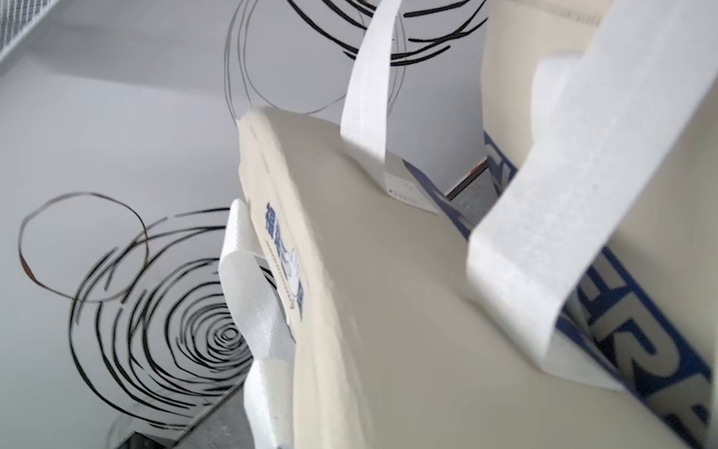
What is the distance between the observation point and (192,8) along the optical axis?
0.392 m

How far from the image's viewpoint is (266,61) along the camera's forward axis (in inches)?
16.99

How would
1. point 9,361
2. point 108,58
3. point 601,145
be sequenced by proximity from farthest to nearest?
1. point 9,361
2. point 108,58
3. point 601,145

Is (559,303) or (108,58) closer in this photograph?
(559,303)

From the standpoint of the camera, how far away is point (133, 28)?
37.9 cm

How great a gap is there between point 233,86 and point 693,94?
1.326 feet

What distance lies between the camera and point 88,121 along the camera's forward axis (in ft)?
1.268

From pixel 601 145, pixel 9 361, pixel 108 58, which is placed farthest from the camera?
pixel 9 361

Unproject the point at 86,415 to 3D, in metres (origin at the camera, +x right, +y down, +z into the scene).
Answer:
(-0.342, 0.223, 0.488)

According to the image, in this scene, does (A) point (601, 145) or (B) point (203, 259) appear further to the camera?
(B) point (203, 259)

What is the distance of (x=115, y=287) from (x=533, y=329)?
1.556ft

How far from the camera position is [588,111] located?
8.9 centimetres

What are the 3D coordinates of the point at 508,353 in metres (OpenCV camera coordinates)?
(0.032, 0.026, 0.089)

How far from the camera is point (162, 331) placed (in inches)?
19.21

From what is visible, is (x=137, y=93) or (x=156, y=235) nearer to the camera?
(x=137, y=93)

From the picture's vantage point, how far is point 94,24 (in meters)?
0.366

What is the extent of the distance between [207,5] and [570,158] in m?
0.393

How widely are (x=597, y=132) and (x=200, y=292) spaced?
1.560ft

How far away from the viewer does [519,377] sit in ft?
0.276

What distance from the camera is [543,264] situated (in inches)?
3.49

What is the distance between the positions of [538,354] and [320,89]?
412mm

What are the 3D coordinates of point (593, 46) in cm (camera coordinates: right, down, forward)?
(4.6, -3.2, 9.1)
